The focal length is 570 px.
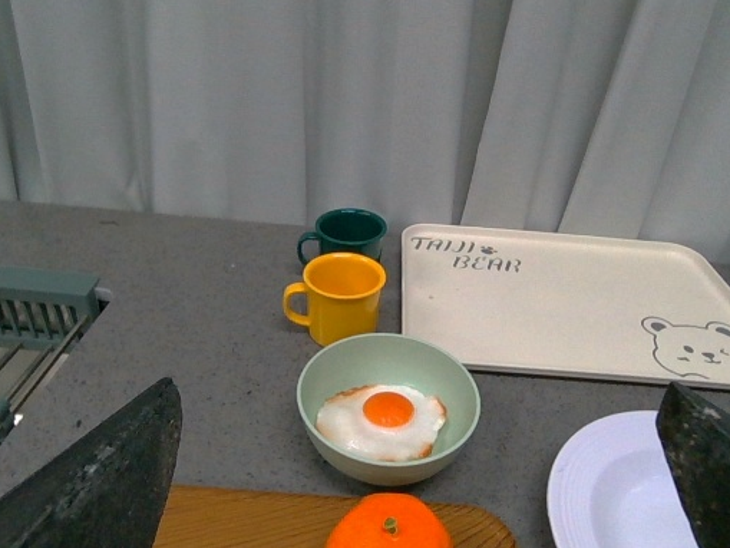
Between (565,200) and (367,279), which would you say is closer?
(367,279)

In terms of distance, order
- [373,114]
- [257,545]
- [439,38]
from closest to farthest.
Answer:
[257,545]
[439,38]
[373,114]

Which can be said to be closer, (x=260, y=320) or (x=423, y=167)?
(x=260, y=320)

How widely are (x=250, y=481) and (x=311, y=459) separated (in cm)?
4.8

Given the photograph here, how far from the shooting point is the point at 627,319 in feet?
2.01

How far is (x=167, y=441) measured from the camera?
92 millimetres

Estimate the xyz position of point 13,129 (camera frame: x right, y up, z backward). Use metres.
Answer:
(-0.458, 0.188, -0.745)

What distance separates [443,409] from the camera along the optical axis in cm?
45.0

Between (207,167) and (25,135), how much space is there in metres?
0.25

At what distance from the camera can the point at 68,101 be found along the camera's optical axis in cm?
68.9

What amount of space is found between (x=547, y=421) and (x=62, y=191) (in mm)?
669

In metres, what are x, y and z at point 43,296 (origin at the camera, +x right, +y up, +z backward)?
(-0.340, -0.024, -0.601)

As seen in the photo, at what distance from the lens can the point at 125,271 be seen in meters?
0.65

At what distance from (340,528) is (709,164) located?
0.61 metres

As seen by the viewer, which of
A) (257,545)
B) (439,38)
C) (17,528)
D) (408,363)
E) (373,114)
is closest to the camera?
(17,528)

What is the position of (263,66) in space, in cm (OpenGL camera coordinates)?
(-11.5, 23.4, -65.4)

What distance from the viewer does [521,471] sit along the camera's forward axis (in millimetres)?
435

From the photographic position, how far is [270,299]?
61.0 centimetres

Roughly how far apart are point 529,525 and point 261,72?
0.54 m

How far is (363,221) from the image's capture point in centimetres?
63.6

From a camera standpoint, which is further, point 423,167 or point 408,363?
point 423,167

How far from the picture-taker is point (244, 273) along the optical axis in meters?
0.65

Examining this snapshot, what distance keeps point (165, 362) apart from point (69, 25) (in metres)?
0.41
